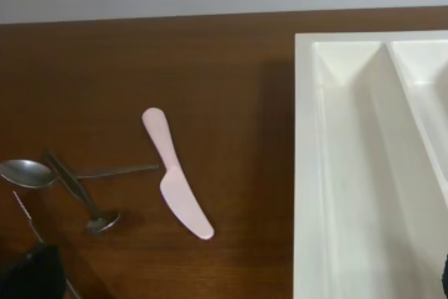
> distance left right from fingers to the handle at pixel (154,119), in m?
0.103 metres to the left
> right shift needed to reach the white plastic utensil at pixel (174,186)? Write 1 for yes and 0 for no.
0
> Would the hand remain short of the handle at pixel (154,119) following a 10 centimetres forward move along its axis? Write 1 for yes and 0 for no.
1
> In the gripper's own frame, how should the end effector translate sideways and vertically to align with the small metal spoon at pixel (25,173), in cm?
20.2 centimetres to the left and 12.2 centimetres down
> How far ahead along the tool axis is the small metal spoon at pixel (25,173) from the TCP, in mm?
220 millimetres
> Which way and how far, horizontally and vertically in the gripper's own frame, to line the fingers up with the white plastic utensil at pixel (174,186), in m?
0.068 metres to the left and 0.120 metres down
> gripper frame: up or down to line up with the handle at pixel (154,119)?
down
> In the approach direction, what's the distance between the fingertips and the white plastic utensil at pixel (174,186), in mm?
199 millimetres
